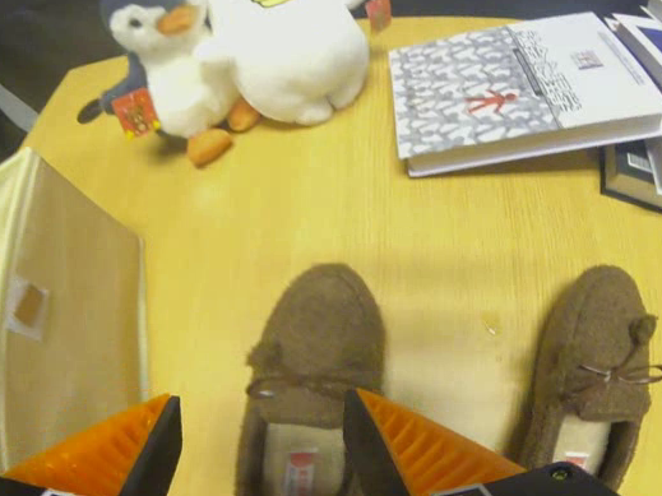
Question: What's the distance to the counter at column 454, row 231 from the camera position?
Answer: approximately 35.2 cm

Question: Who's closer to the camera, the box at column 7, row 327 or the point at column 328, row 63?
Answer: the box at column 7, row 327

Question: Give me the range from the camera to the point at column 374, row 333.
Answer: approximately 27.0 cm

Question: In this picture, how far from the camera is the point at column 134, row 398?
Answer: approximately 30.4 cm

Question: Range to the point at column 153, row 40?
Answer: approximately 30.3 cm

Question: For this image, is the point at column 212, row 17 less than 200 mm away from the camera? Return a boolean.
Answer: false

